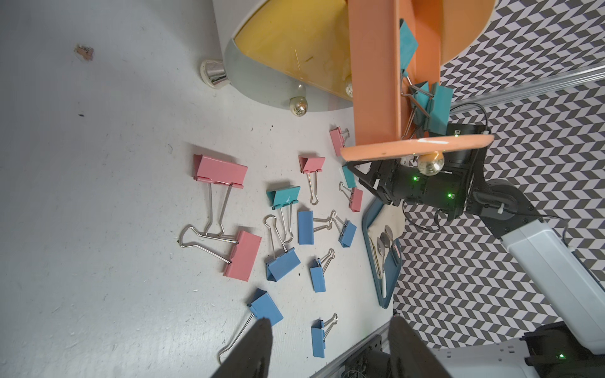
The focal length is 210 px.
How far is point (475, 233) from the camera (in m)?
0.711
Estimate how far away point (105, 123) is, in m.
0.169
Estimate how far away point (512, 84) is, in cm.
68.5
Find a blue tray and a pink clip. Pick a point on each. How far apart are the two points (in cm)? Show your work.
Blue tray: at (394, 264), depth: about 74.9 cm
Pink clip: at (215, 171), depth: about 22.9 cm
Gap in the image plane: about 45.0 cm
Depth gap = 74.9 - 22.9 = 52.0 cm
Distance = sqrt(gap in the image plane^2 + depth gap^2) = sqrt(45.0^2 + 52.0^2) = 68.8 cm
